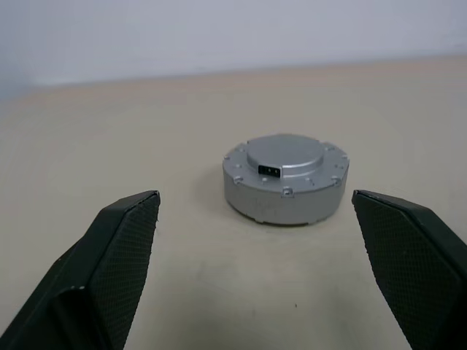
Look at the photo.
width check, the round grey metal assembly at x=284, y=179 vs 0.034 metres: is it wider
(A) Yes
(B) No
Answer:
(A) Yes
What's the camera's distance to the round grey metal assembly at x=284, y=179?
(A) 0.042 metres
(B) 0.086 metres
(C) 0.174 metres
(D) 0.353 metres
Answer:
(C) 0.174 metres
